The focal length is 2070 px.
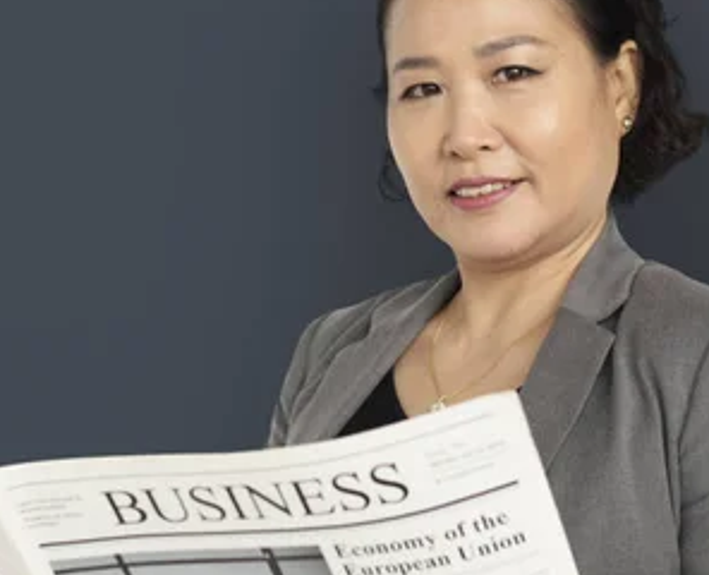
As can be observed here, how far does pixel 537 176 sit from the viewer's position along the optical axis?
6.37ft

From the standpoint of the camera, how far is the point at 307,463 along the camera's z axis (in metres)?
1.34

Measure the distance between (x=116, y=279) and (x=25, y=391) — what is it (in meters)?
0.19

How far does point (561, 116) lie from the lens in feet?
6.32

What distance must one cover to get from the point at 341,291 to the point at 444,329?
1.61 feet

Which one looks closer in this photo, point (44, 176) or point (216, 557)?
point (216, 557)

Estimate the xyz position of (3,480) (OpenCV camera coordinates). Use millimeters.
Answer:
(-239, 131, 1409)

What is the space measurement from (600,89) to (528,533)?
2.57ft

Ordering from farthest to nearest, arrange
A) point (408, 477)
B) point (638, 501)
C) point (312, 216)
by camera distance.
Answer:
point (312, 216)
point (638, 501)
point (408, 477)

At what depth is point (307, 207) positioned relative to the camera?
103 inches

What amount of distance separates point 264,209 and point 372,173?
0.15 meters

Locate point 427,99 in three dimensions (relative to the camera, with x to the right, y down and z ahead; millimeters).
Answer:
(70, -179, 1991)

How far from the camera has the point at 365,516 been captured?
134 cm

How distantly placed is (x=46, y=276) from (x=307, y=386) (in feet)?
2.09

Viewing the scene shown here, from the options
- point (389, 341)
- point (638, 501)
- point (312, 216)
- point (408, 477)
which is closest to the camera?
point (408, 477)

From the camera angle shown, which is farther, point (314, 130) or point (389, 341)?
point (314, 130)

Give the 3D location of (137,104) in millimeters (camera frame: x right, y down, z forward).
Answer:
(-280, -236, 2697)

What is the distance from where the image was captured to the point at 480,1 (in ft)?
6.38

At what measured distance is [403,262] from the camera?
2.58 meters

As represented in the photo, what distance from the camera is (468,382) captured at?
2.03 meters

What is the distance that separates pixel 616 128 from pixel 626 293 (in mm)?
208

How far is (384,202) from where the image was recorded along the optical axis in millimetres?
2576

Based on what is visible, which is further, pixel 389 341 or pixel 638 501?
pixel 389 341
